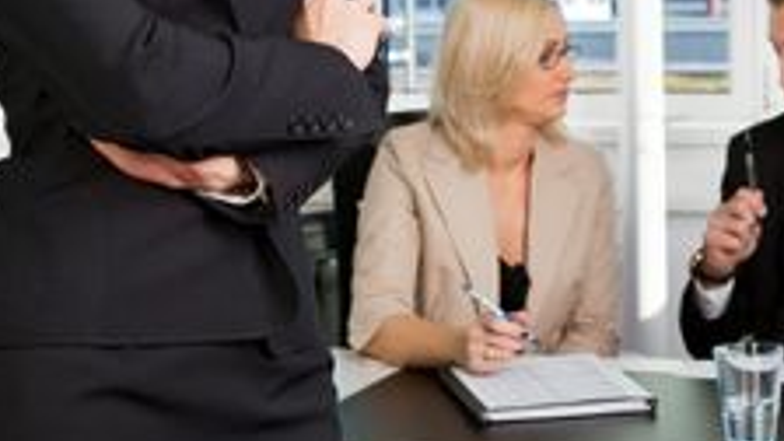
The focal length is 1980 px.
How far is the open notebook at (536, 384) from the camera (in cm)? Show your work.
Opposite edges: (452, 392), (639, 381)
Real span ≈ 23.1 cm
Apparent span = √((639 − 452)² + (392 − 381)²) = 187 px
Depth = focal length × real span / apparent span = 1980 × 23.1 / 187 = 244.6 cm
